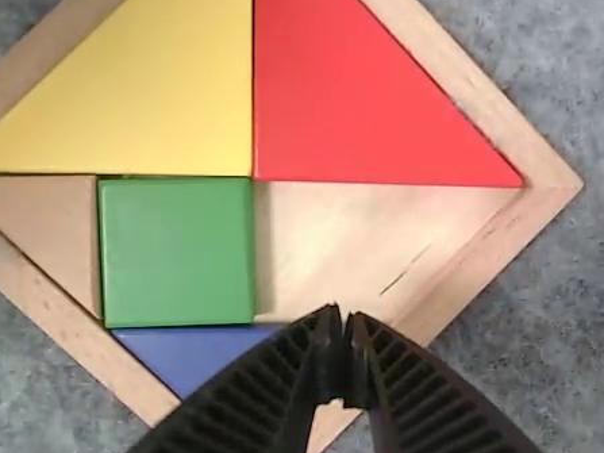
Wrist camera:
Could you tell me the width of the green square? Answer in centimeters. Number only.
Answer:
4
